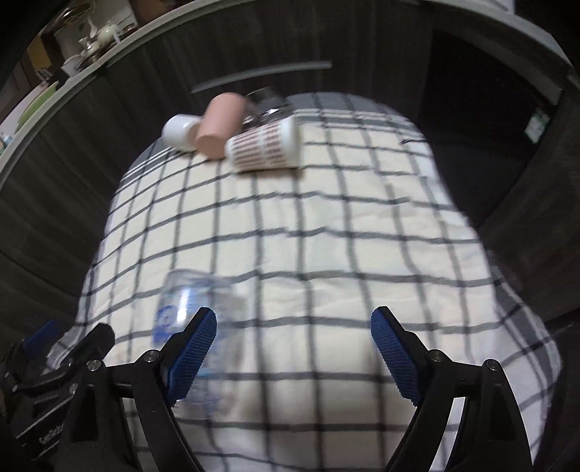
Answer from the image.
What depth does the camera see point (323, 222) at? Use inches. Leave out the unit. 9.7
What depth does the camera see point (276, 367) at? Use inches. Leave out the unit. 7.2
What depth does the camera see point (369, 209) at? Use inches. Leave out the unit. 9.6
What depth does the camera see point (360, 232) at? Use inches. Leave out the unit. 9.2
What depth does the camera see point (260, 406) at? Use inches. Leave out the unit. 6.5
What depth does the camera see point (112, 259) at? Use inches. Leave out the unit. 10.6
